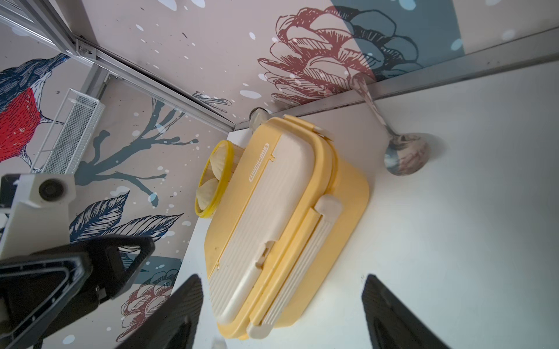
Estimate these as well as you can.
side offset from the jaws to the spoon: right: 4 in
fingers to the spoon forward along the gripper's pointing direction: 4 in
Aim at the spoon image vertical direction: up
